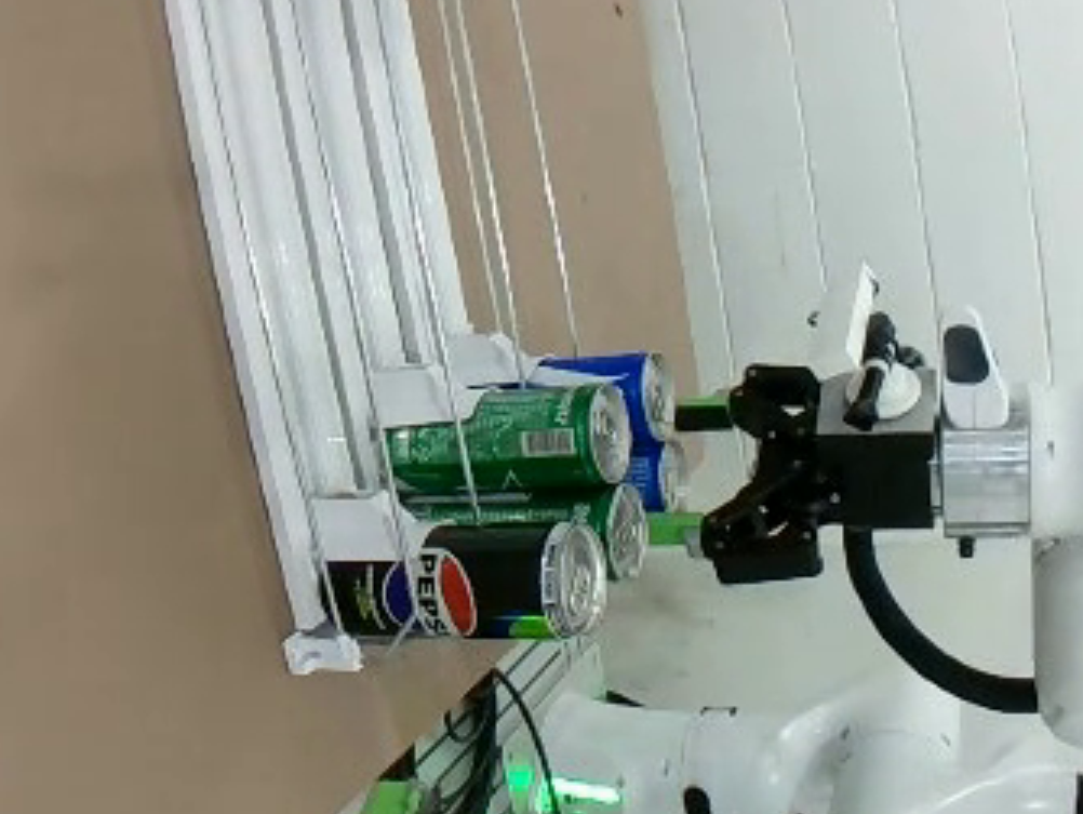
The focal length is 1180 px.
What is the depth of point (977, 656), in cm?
196.3
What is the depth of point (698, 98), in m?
2.002
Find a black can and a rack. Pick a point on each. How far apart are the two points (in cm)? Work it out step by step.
Black can: pixel (491, 582), depth ~ 53.1 cm
Rack: pixel (296, 47), depth ~ 58.1 cm
Gap across the image ~ 29.0 cm
Depth gap = 58.1 - 53.1 = 5.0 cm
Total distance = sqrt(gap across the image**2 + depth gap**2) = sqrt(29.0**2 + 5.0**2) = 29.4 cm
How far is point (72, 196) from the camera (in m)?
0.453
